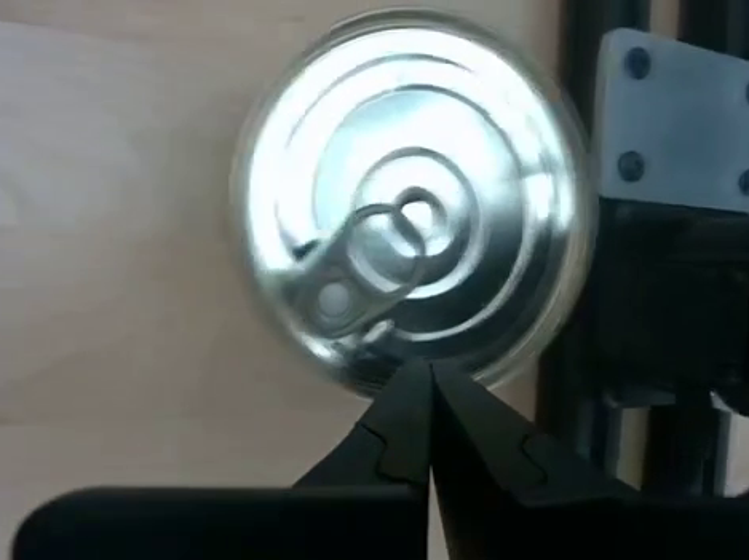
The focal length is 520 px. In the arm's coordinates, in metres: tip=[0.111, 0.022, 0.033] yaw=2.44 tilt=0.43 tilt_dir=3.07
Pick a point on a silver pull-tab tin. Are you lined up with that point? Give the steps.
Silver pull-tab tin: pixel (411, 248)
Spot straight below the gripper: (361, 334)
Error right in the image ≈ 0.001 m
Error up in the image ≈ 0.027 m
Image right, in the arm's axes = (cos(yaw), sin(yaw)) = (cos(2.44), sin(2.44)) = (-0.764, 0.645)
Image up, in the arm's axes = (-sin(yaw), cos(yaw)) = (-0.645, -0.764)
Move = error right × image right + error up × image up = 0.001 × (-0.764, 0.645) + 0.027 × (-0.645, -0.764) = (-0.018, -0.020) m
New position = tip + move = (0.111, 0.022) + (-0.018, -0.020) = (0.093, 0.002) m
Length of the move = √((-0.018)² + (-0.020)²) = 0.027 m
Lined up (within 0.02 m)? 0.027 ≥ 0.02, so no
